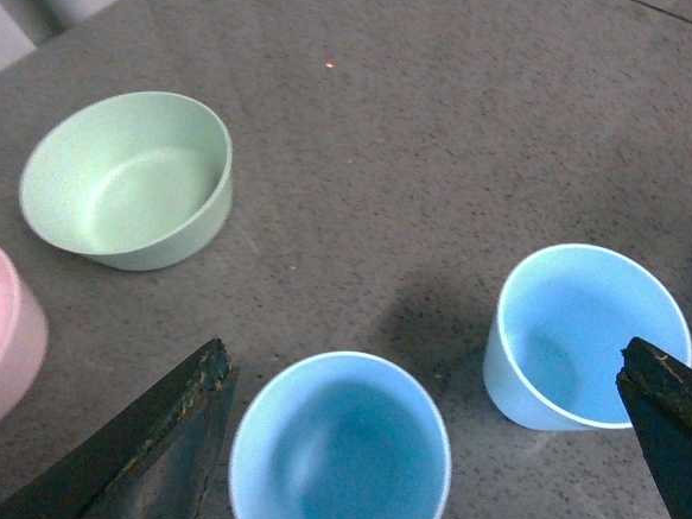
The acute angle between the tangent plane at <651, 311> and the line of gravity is 10°.
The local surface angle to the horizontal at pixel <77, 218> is 72°.
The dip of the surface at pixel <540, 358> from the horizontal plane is 10°.
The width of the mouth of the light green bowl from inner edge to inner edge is 0.11 metres.
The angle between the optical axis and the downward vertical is 27°.
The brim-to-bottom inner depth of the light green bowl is 0.04 metres.
